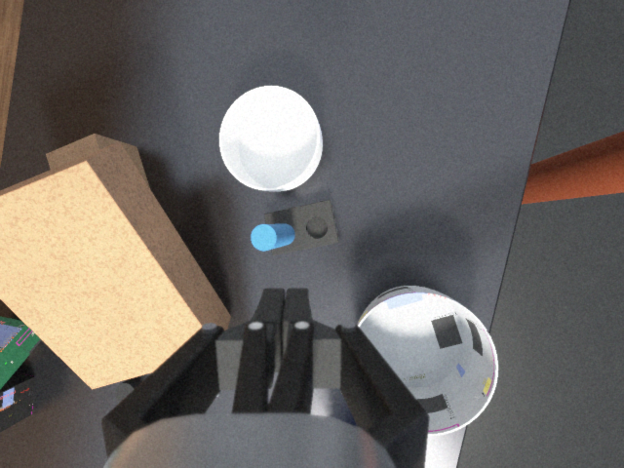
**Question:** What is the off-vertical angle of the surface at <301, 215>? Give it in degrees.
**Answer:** 90

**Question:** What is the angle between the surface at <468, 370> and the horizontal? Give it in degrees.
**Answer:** 83

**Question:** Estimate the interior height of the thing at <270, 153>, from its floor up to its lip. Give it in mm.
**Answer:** 35

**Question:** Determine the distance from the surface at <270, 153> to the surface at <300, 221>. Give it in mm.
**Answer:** 71

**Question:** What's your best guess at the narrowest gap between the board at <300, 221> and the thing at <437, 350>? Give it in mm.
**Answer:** 60

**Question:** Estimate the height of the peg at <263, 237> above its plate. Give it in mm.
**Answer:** 66

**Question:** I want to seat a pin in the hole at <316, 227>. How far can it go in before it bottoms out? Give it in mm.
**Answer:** 5

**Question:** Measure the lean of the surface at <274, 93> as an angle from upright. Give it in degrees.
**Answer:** 2

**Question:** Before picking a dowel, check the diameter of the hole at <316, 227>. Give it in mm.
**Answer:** 20

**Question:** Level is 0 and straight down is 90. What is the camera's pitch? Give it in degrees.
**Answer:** 80

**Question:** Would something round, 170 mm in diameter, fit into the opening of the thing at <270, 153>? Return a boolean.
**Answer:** false

